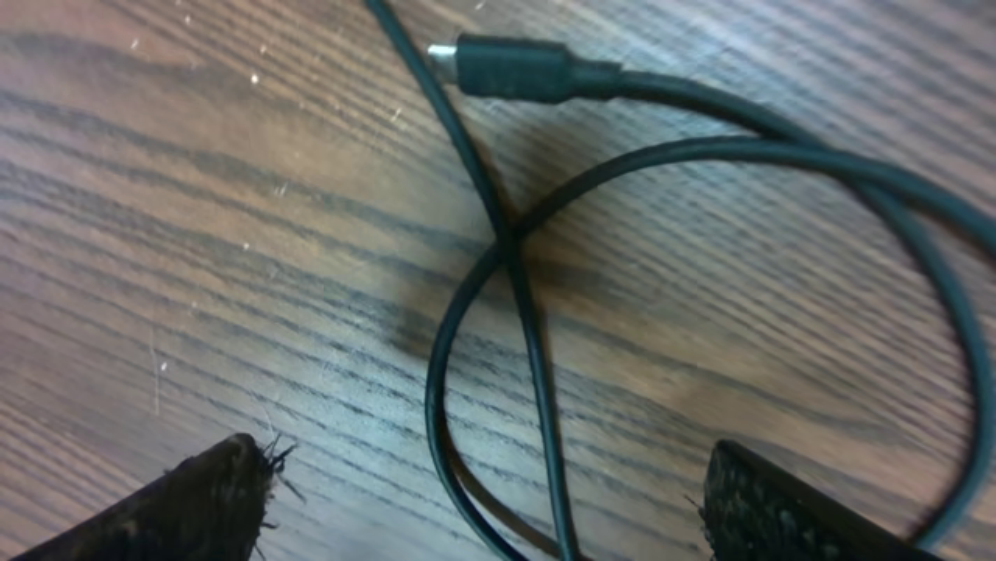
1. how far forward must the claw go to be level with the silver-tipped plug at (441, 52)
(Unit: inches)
2.1 inches.
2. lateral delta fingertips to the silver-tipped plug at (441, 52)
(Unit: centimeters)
About 1.2 centimeters left, I think.
